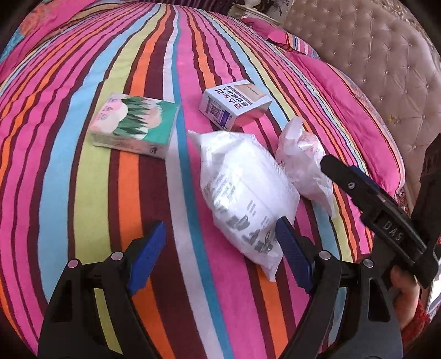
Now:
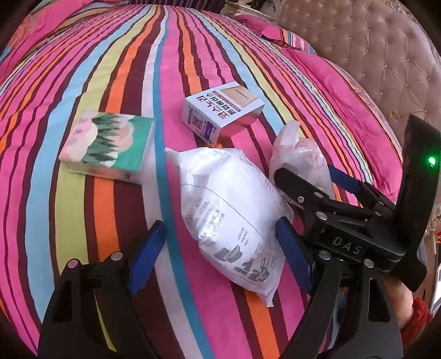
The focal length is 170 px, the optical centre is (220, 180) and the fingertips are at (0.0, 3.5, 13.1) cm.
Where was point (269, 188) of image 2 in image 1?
[277, 170]
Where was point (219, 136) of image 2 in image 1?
[233, 124]
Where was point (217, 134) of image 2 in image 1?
[232, 122]
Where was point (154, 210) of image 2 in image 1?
[176, 182]
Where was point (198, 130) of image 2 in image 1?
[215, 118]
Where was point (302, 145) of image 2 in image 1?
[304, 140]
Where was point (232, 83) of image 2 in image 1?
[242, 81]
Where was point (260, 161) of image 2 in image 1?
[268, 149]
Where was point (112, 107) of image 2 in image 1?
[135, 93]
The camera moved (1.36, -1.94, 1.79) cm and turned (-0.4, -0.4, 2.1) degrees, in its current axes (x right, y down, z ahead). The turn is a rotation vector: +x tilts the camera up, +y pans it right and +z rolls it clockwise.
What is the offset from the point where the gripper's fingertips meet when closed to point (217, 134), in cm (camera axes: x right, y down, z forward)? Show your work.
Match in image 1: (232, 122)
Lens distortion: too large to triangulate
Estimated depth ≈ 13.9 cm
Right of the camera = (x − centre x) × depth / focal length = (217 − 220) × 13.9 / 170 = -0.2 cm
Down from the camera = (y − centre y) × depth / focal length = (134 − 180) × 13.9 / 170 = -3.8 cm
From the fingertips = (right, down, depth) − fingertips = (-0.2, -3.8, 13.9) − (0.0, 3.5, 13.1) = (-0.2, -7.3, 0.8) cm
Would closing now pinch that exact spot? no
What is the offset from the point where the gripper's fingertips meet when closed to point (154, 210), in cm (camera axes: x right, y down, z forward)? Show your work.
Match in image 1: (176, 182)
Lens distortion: small
With the camera's turn undone = (176, 182) rotated by (0.4, 0.4, -2.1) degrees = (177, 182)
Shift in y = 182 − 210 = -28 px
Pixels from centre = 182 − 180 = 2 px
Depth = (focal length × move down − pixels from centre × move ahead) / shift = (170 × (-1.94) − 2 × 1.79) / (-28) = (-329.8 − 3.58) / (-28) = -333.38 / (-28) = 11.9 cm
Right of the camera ≈ -4.9 cm
Down from the camera ≈ 2.2 cm
From the fingertips = (right, down, depth) − fingertips = (-4.9, 2.2, 11.9) − (0.0, 3.5, 13.1) = (-4.9, -1.3, -1.2) cm
Would closing now pinch that exact spot? maybe
